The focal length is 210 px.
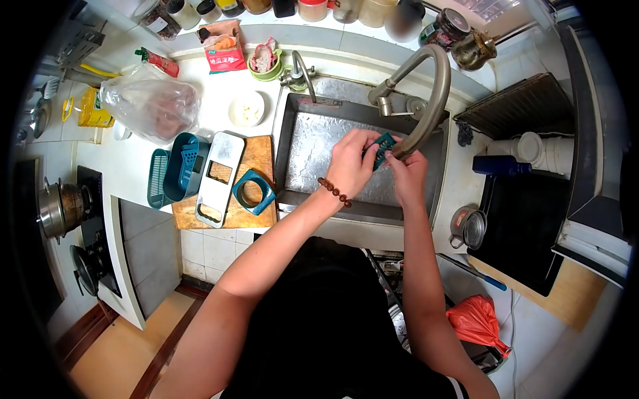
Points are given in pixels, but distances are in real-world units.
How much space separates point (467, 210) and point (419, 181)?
1.399 ft

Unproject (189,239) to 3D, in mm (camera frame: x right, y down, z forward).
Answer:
(-1106, 364, 1381)

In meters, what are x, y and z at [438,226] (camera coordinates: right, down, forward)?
(0.415, 0.116, 0.654)

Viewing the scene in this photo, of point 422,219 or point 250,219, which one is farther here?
point 250,219

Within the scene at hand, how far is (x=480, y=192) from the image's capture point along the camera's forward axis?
0.644 metres

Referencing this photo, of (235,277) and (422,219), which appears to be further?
(422,219)

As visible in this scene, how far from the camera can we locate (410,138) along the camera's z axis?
265 millimetres

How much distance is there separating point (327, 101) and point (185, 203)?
0.582 metres

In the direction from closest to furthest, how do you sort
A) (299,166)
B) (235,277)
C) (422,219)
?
1. (235,277)
2. (422,219)
3. (299,166)

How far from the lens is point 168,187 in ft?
1.628

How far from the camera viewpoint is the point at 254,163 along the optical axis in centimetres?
56.8

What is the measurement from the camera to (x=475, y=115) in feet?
1.719

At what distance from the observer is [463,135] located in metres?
0.594

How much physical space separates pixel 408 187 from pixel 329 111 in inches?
20.44

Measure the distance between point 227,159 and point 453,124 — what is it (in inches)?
30.11

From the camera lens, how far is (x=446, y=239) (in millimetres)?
662

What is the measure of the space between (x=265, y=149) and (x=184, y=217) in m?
0.375

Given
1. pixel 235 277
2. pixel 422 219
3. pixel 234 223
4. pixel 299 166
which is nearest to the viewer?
pixel 235 277

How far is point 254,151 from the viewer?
1.847 feet

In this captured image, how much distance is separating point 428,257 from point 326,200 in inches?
8.69

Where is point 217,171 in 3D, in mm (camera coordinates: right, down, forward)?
(-328, -72, 567)

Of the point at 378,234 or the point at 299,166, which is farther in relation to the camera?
the point at 299,166

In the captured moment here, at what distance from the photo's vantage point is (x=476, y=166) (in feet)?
2.068
